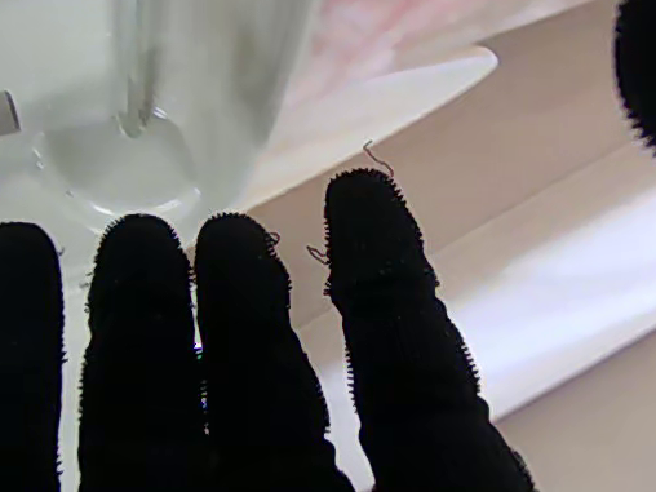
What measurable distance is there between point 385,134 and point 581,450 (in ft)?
0.570

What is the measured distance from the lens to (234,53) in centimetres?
19.7

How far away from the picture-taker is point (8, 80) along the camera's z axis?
8.54 inches

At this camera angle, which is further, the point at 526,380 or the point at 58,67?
the point at 526,380

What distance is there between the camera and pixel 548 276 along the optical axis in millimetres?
347

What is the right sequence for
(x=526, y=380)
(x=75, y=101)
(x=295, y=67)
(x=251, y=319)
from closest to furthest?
(x=251, y=319), (x=295, y=67), (x=75, y=101), (x=526, y=380)

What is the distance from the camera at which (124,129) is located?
0.815 feet

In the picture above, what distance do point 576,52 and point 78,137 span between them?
264mm

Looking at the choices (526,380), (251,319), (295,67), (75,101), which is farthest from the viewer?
(526,380)

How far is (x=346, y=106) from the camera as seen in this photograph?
35.0 cm

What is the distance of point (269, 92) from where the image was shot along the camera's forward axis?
0.185 meters

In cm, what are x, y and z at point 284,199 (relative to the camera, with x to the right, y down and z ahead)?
(-2.1, -2.2, 33.2)

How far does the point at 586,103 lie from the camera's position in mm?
369

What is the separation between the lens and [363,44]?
12.38 inches

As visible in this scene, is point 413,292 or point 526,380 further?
point 526,380

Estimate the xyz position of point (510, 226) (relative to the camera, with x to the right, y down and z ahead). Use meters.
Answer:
(0.086, -0.010, 0.346)

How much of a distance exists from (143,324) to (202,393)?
0.48 inches

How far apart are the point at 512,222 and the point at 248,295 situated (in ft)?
0.858

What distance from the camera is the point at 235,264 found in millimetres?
108

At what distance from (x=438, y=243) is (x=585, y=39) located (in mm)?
144

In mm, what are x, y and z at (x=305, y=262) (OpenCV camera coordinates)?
(-11, 7, 321)

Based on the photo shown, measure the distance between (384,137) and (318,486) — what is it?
0.276 m
